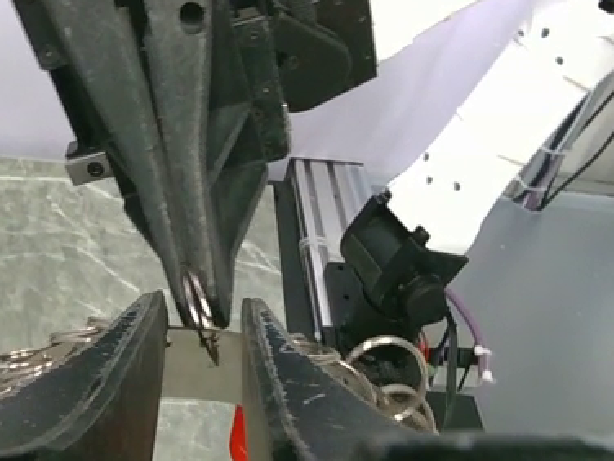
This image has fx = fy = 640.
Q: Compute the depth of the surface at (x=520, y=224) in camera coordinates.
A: About 79.5 cm
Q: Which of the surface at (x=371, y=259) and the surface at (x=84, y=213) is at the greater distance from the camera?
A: The surface at (x=84, y=213)
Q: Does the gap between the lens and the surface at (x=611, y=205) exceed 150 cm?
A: Nope
